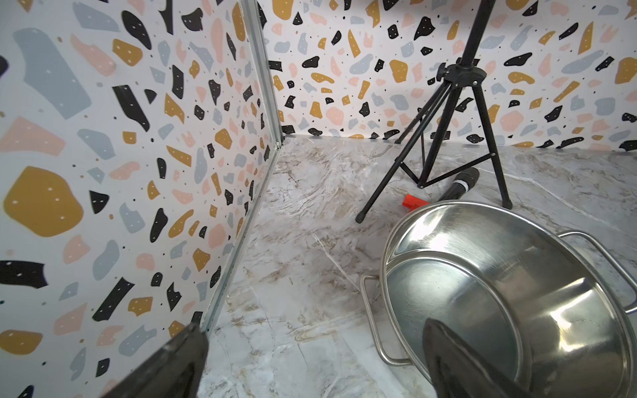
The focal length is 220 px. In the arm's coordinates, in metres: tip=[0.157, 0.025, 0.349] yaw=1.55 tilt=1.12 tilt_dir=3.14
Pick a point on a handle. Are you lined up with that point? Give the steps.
Handle: pixel (396, 362)
Spot straight below the gripper: (325, 375)
Gap right in the image: about 0.080 m
Gap up in the image: about 0.003 m
Image right, in the arm's axes = (cos(yaw), sin(yaw)) = (cos(1.55), sin(1.55)) = (0.021, 1.000)
Image up, in the arm's axes = (-sin(yaw), cos(yaw)) = (-1.000, 0.021)
Move = gap right * image right + gap up * image up = 0.080 * (0.021, 1.000) + 0.003 * (-1.000, 0.021) = (-0.001, 0.080) m
New position = tip + move = (0.157, 0.025) + (-0.001, 0.080) = (0.156, 0.105) m
Length of the move = sqrt((-0.001)^2 + 0.080^2) = 0.080 m
Lined up (within 0.02 m)? 0.080 >= 0.02, so no
